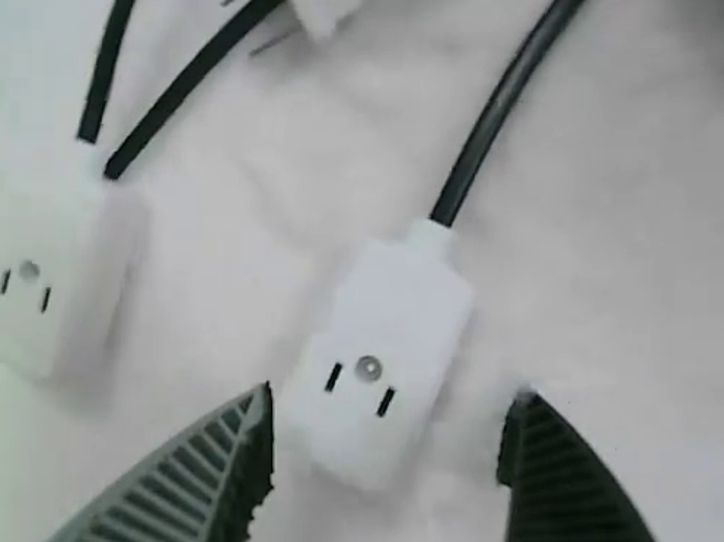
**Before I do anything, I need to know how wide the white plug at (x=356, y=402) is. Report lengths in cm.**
I'd put it at 2.6 cm.

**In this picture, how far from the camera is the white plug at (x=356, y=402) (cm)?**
13.5 cm from the camera.

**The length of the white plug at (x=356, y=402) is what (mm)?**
55 mm.

